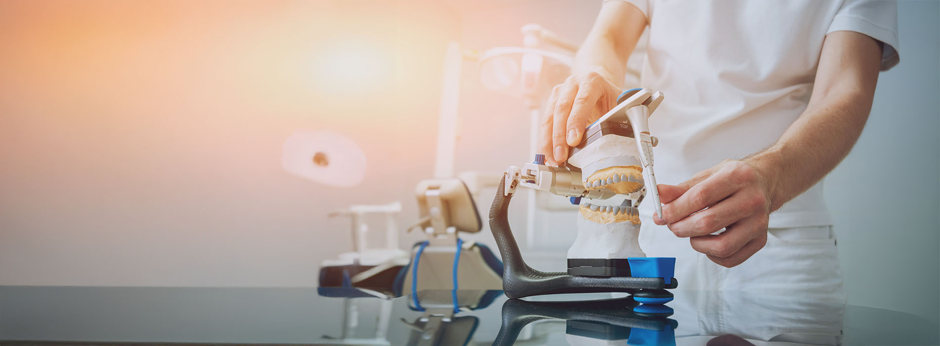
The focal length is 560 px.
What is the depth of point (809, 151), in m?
0.629
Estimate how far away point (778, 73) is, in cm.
80.2
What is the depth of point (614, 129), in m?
0.508
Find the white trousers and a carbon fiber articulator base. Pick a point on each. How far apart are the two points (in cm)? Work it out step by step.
White trousers: pixel (763, 268), depth ~ 76.6 cm
Carbon fiber articulator base: pixel (550, 280), depth ~ 54.3 cm
Difference in the image plane ~ 32.4 cm
Depth difference = 76.6 - 54.3 = 22.3 cm
Distance = sqrt(difference in the image plane**2 + depth difference**2) = sqrt(32.4**2 + 22.3**2) = 39.3 cm
